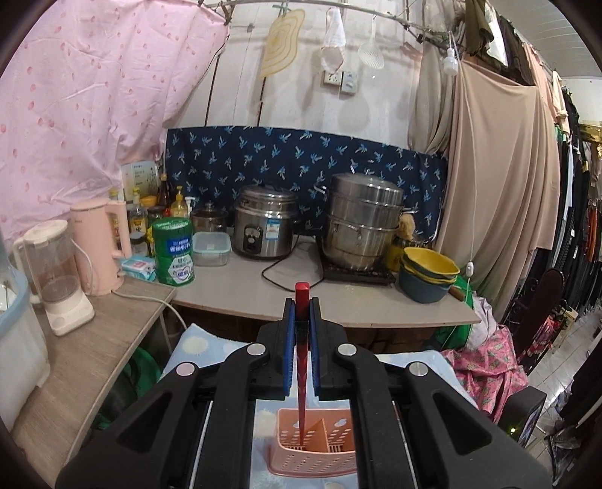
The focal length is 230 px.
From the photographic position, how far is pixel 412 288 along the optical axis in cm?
74.5

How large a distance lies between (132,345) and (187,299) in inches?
9.39

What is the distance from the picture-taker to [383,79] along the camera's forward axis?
96.0 centimetres

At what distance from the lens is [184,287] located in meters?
0.62

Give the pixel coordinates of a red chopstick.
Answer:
(301,376)

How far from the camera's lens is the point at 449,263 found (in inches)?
30.12

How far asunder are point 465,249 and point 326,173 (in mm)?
849

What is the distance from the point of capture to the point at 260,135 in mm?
958

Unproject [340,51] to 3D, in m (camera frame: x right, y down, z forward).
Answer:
(0.157, -0.777, 0.683)

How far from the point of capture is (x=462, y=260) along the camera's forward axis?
1.06 m

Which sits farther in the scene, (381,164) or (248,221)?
(381,164)

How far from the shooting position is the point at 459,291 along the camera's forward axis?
0.80 m

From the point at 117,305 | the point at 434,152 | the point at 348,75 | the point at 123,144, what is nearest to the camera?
the point at 117,305

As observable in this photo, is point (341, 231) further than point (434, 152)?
No

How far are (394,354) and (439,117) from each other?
111.4 centimetres

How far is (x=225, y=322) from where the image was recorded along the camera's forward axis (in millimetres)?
640

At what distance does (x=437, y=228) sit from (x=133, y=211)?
1364mm

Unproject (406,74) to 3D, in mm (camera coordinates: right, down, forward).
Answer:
(589, -953, 944)
